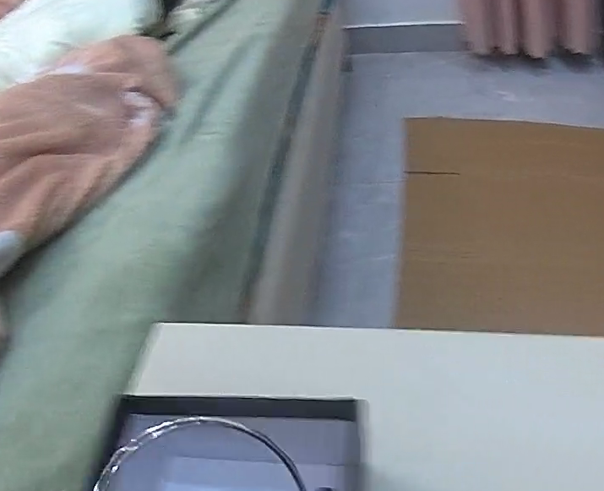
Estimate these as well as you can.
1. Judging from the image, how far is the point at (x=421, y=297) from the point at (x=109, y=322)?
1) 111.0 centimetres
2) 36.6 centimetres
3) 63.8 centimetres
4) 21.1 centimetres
3
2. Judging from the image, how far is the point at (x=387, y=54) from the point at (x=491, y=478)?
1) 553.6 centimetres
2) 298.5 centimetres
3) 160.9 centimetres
3
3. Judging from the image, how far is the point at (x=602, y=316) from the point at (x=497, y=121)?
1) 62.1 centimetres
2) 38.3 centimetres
1
